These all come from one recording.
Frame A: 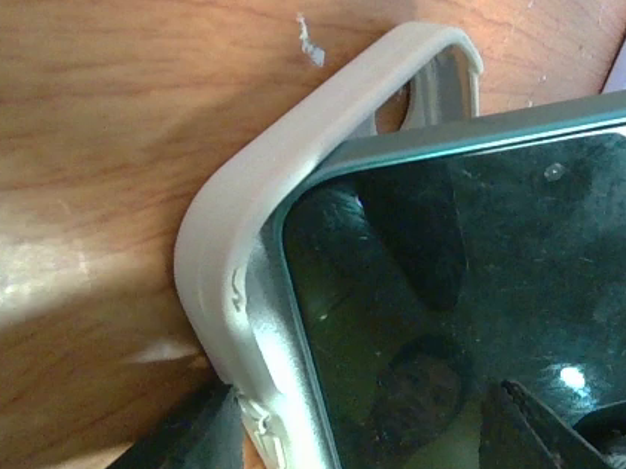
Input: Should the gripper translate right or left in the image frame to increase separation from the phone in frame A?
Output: Left
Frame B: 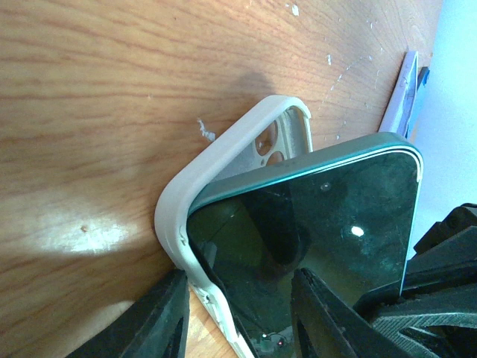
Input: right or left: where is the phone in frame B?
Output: Right
